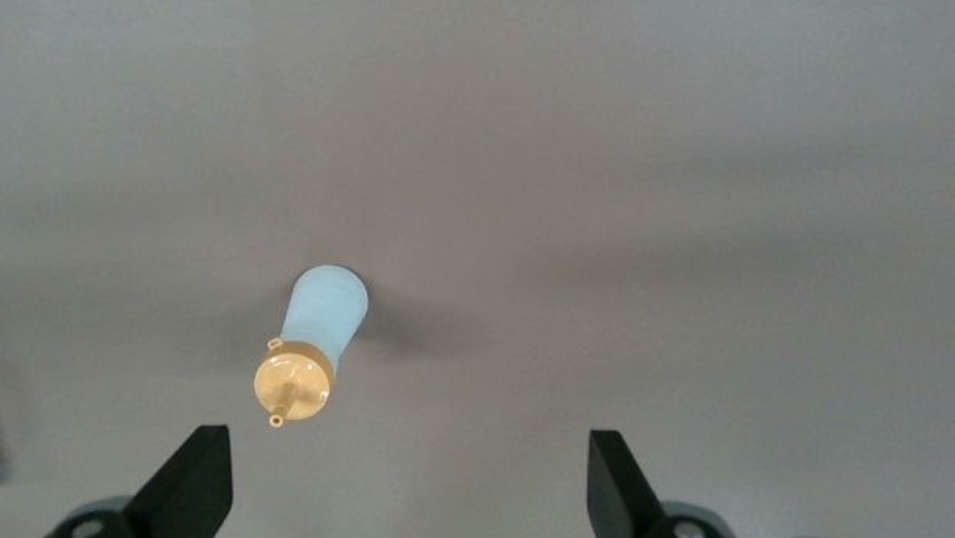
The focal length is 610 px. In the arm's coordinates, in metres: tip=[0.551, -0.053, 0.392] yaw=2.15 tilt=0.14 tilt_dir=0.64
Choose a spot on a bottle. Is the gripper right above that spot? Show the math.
Bottle: pixel (317, 344)
Going straight down, the gripper lands at: (434, 176)
Error right in the picture ~ -0.085 m
Error up in the picture ~ -0.099 m
Picture right, in the arm's axes = (cos(yaw), sin(yaw)) = (cos(2.15), sin(2.15)) = (-0.547, 0.837)
Picture up, in the arm's axes = (-sin(yaw), cos(yaw)) = (-0.837, -0.547)
Move = error right * picture right + error up * picture up = -0.085 * (-0.547, 0.837) + (-0.099) * (-0.837, -0.547) = (0.129, -0.017) m
Goal = tip + move = (0.551, -0.053) + (0.129, -0.017) = (0.680, -0.070) m
Distance to move = sqrt(0.129**2 + (-0.017)**2) = 0.130 m
Lined up (within 0.02 m)? 0.130 >= 0.02, so no
